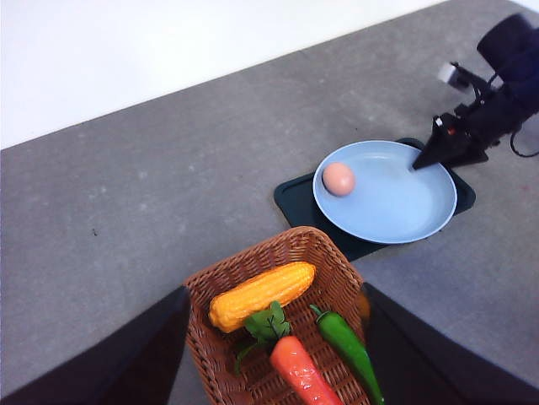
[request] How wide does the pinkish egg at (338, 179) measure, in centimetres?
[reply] 5
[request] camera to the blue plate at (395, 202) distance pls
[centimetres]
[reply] 58
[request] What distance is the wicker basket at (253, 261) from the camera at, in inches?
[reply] 18
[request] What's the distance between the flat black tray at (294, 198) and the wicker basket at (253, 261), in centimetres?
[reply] 16
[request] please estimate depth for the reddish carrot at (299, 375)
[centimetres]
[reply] 39
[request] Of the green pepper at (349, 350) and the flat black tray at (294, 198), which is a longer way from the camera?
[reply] flat black tray
